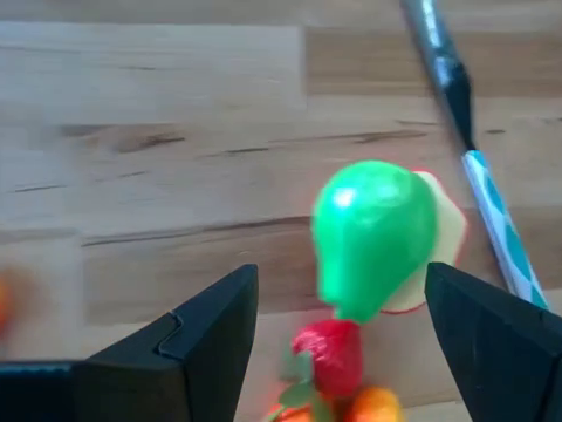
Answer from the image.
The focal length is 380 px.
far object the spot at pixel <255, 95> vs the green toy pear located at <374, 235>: The spot at pixel <255, 95>
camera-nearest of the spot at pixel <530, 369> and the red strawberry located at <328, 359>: The spot at pixel <530, 369>
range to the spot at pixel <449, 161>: 6.9 inches
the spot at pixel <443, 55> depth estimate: 6.7 inches
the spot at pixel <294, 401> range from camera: 5.8 inches
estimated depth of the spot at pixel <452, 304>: 3.4 inches
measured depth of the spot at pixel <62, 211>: 6.6 inches
